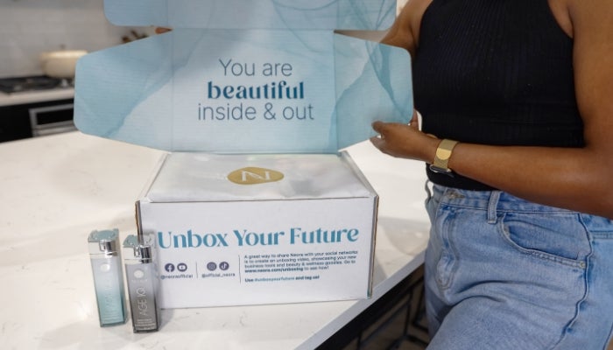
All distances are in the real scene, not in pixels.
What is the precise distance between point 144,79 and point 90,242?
0.26m

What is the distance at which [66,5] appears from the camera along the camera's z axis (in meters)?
3.12

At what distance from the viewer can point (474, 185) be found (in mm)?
762

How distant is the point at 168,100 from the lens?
715 mm

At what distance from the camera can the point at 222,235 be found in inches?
25.1

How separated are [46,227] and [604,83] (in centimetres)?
103

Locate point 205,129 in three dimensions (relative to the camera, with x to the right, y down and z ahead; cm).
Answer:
(-17, -8, 74)

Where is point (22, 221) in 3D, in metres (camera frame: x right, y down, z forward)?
(-0.61, 0.10, 0.97)

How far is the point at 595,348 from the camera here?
0.72m

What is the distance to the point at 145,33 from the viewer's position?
3479mm

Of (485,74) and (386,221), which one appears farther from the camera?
(386,221)

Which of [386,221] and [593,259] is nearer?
[593,259]

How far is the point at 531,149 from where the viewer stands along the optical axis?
25.9 inches

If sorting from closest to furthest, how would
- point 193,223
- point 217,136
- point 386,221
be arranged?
point 193,223 < point 217,136 < point 386,221

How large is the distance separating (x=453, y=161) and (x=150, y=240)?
46 cm

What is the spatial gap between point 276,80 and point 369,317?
486 mm

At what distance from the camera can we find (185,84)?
0.72 metres

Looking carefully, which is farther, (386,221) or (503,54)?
(386,221)

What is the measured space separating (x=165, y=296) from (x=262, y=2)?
473 mm

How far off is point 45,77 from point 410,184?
2776mm

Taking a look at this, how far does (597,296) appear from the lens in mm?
681

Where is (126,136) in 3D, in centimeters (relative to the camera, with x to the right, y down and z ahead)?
(-28, -6, 71)

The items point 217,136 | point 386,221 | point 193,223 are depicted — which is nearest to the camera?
point 193,223
